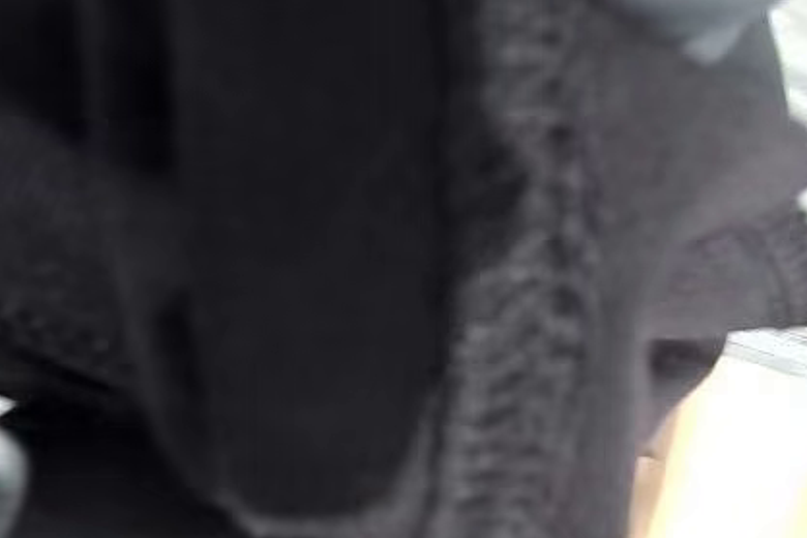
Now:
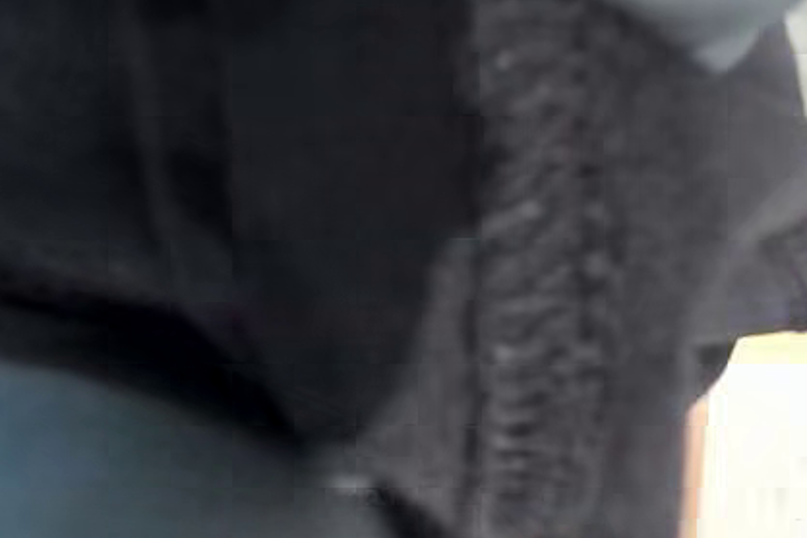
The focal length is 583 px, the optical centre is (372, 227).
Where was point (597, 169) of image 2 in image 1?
moved
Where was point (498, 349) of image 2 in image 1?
moved
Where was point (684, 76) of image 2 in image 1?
on the gripper
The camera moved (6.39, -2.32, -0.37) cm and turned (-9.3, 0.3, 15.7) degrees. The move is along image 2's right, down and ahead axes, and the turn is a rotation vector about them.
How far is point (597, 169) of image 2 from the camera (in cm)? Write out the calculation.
Same point in image 1: it moved, so can't triangulate
Depth by eye: about 5.8 cm
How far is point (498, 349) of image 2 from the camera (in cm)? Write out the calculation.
Same point in image 1: it moved, so can't triangulate
Depth by eye: about 5.9 cm
